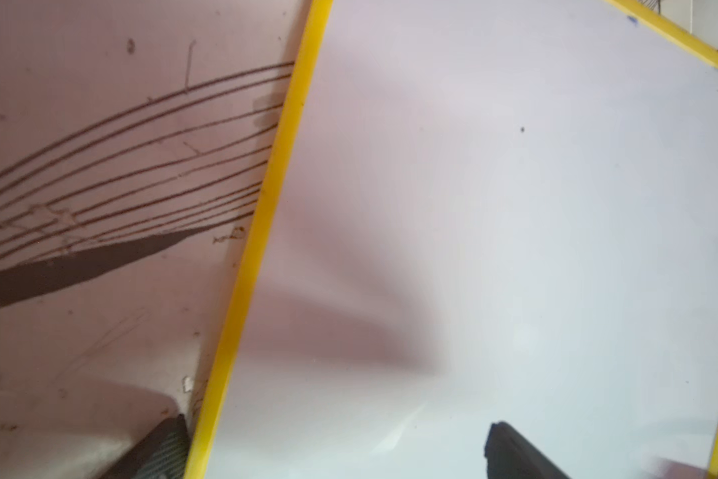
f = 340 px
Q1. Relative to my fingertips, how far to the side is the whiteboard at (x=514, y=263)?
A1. 64 mm to the right.

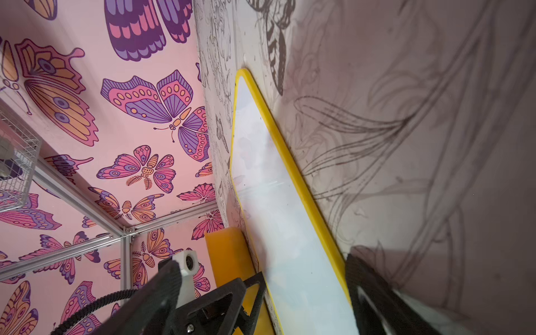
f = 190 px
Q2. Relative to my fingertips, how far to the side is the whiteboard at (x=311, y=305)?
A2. 39 mm to the right.

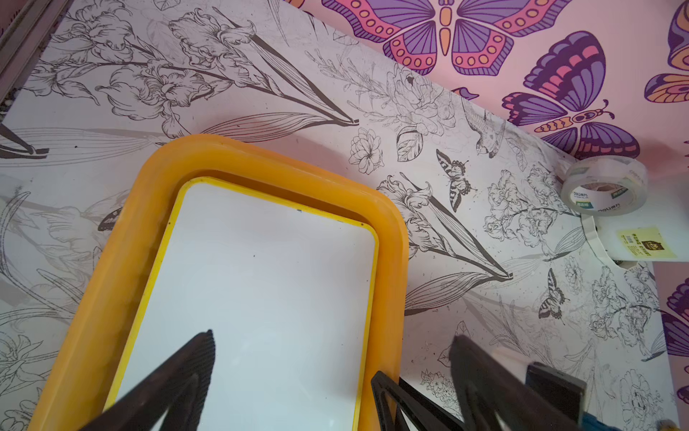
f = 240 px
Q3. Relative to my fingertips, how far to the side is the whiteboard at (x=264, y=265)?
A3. 68 mm to the left.

